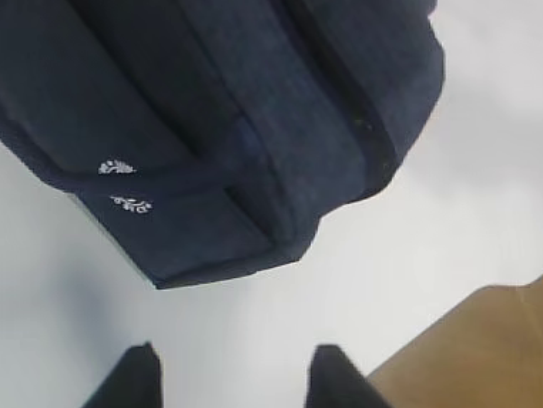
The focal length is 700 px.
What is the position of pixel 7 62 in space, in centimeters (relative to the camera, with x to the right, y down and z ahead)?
(-11.9, -6.4, 31.2)

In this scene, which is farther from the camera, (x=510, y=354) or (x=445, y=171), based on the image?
(x=510, y=354)

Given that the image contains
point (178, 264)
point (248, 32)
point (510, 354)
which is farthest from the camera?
point (510, 354)

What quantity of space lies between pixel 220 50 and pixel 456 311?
361 millimetres

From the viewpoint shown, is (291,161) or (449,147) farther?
(449,147)

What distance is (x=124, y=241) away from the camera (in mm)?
412

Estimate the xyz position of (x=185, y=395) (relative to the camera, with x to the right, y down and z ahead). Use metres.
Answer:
(-0.054, 0.121, 0.438)

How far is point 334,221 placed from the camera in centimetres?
50.6

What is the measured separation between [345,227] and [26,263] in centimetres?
22.6

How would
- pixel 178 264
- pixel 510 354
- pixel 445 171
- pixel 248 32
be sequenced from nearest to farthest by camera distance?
1. pixel 248 32
2. pixel 178 264
3. pixel 445 171
4. pixel 510 354

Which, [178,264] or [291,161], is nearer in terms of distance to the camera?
[291,161]

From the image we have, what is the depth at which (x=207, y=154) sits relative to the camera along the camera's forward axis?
0.289m

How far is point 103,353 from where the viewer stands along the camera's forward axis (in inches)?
16.37

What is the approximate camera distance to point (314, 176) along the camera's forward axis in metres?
0.297

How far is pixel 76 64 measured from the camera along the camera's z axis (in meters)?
0.304

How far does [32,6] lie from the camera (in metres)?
0.286

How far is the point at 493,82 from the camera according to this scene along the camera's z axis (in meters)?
0.597

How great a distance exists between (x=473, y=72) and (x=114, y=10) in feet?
1.264

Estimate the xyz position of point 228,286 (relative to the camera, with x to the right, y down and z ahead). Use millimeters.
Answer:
(-28, 54, 460)

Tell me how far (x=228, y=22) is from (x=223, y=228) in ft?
0.340

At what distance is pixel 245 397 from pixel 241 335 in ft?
0.130

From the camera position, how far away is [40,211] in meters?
0.407

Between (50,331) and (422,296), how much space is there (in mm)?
277
